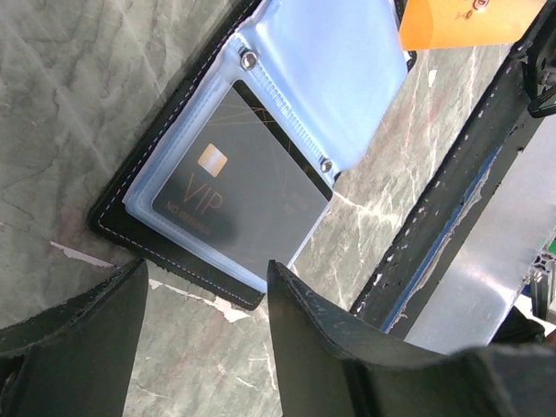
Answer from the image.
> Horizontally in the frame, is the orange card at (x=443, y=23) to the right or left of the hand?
right
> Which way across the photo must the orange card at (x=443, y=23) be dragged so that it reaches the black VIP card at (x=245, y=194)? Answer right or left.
left
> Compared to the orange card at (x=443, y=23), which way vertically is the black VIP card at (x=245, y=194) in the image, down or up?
down
